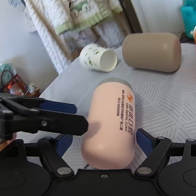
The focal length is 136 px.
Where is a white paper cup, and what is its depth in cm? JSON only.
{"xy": [96, 59], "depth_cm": 29.3}
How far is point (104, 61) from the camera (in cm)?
29.6
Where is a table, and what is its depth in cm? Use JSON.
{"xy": [184, 110], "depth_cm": 16.7}
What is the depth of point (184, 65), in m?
0.232
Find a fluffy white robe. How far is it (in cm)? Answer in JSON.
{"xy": [69, 5], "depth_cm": 58.7}
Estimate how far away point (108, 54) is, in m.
0.295
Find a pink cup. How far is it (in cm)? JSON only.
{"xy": [111, 119], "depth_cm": 13.1}
